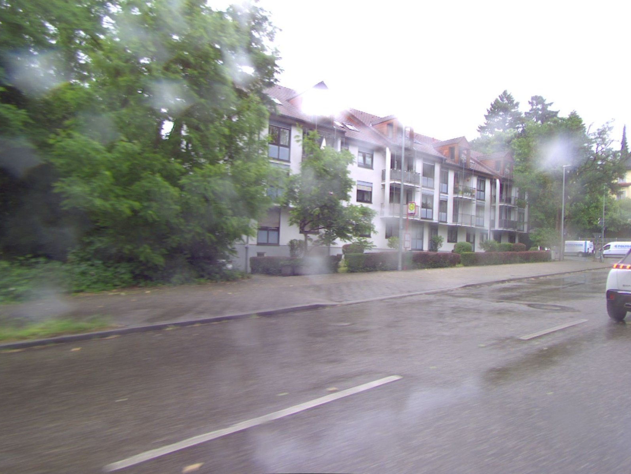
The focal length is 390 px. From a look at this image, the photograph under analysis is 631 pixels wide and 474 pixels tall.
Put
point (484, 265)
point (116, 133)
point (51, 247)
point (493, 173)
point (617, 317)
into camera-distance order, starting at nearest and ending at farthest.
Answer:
point (617, 317)
point (116, 133)
point (51, 247)
point (484, 265)
point (493, 173)

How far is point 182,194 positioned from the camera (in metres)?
11.4

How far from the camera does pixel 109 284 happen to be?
33.7 ft

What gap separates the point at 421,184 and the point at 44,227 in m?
28.6

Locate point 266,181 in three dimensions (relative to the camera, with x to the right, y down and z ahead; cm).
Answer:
(-161, -173, 1273)

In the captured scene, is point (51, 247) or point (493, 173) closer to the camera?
point (51, 247)

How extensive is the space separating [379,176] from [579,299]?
83.5 feet

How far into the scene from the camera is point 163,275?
38.8 ft

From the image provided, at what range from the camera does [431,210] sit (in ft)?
116

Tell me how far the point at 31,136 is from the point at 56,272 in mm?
4830

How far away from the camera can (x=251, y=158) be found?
43.6 feet

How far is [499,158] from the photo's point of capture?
146ft

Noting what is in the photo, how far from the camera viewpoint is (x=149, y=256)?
38.4 feet

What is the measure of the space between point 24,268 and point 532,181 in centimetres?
4456

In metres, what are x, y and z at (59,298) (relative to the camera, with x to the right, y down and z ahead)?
(-5.30, 1.23, 8.01)

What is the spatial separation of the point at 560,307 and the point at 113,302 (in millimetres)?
9615

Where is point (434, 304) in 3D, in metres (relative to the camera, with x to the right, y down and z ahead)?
(2.76, 1.52, 9.07)

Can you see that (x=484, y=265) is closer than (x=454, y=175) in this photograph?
Yes

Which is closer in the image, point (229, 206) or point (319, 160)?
point (229, 206)

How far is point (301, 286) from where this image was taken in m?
11.3

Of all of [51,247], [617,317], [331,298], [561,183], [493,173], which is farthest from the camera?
[493,173]

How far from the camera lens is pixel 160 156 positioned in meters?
10.9

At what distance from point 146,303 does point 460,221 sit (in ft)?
119
